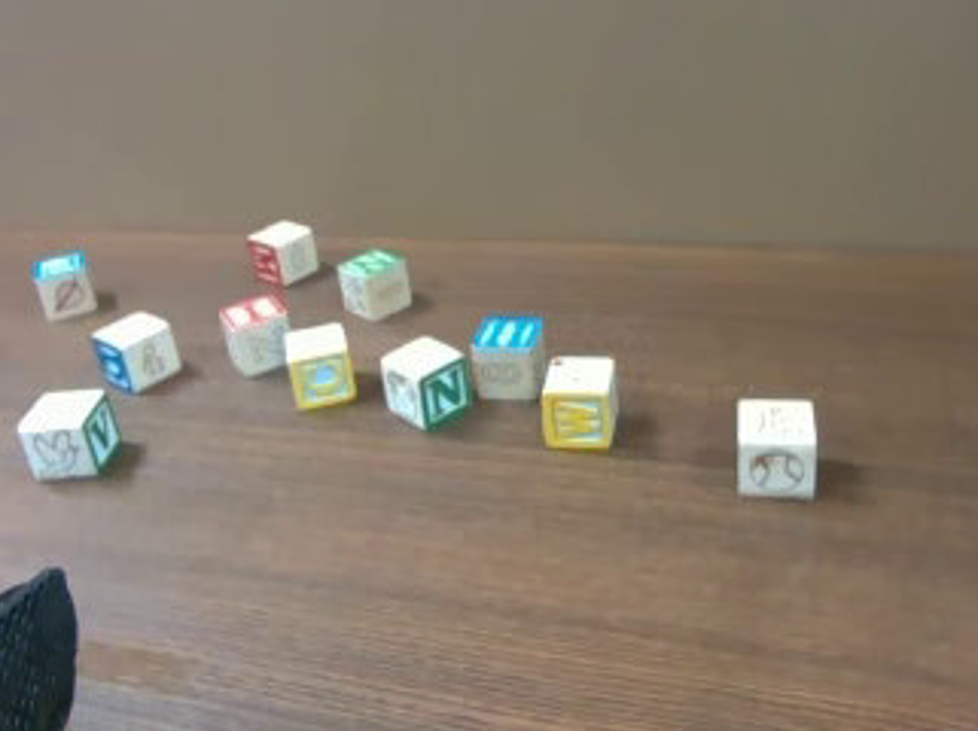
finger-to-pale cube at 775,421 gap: 12.5 in
